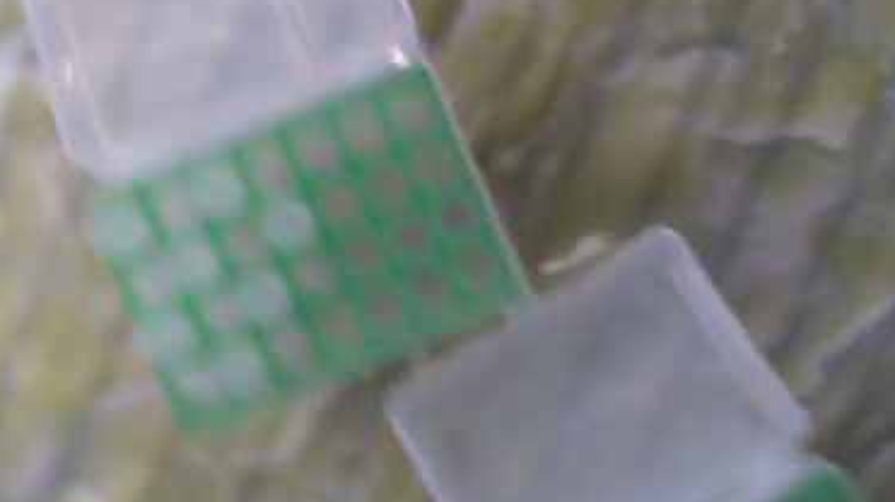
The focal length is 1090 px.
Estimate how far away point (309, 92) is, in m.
0.356
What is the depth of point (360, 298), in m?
0.356
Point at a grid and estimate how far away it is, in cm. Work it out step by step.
Location: (305, 252)
Endpoints: (137, 321), (479, 182)
Apparent size = √((479 - 137)² + (321 - 182)²) = 369 px
True size ≈ 11.8 cm
Distance = focal length · true size / apparent size = 1090 · 11.8 / 369 = 34.9 cm
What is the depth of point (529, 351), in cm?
48.6
